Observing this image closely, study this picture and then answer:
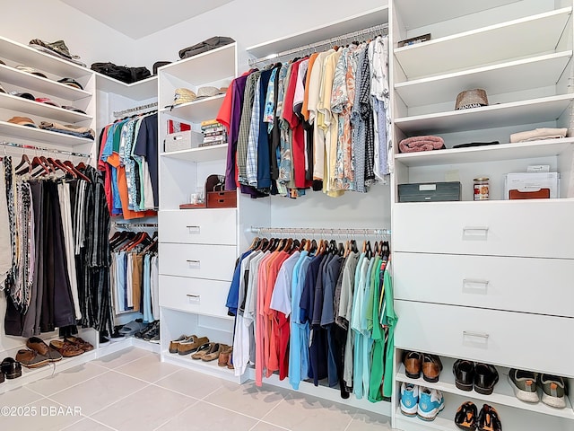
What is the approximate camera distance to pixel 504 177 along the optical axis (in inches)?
74.5

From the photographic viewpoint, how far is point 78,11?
9.79 ft

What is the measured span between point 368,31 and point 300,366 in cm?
198

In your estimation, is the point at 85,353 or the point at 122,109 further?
the point at 122,109

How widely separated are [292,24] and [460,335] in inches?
91.7

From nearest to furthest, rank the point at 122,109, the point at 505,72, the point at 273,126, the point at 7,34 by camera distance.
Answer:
the point at 505,72 → the point at 273,126 → the point at 7,34 → the point at 122,109

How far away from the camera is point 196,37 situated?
306 centimetres

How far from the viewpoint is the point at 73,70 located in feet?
8.94

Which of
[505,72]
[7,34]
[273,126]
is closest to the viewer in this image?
[505,72]

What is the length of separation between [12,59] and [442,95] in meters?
3.00

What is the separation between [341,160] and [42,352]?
2495mm

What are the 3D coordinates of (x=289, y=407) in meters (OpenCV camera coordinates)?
(0.01, 1.13, 2.03)

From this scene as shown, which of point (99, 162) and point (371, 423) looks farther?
point (99, 162)

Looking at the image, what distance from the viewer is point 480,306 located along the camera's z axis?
160 centimetres

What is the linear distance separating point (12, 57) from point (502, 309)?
3475 mm

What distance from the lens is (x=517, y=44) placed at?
1746 millimetres

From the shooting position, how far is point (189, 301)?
2.51 metres

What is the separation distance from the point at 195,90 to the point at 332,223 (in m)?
1.73

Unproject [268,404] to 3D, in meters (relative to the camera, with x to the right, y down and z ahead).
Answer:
(-0.11, 1.13, 2.06)

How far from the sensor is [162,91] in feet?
8.89

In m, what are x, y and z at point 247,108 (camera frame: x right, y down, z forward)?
(-0.25, -0.68, 2.18)

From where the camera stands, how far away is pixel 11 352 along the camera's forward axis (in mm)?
2500
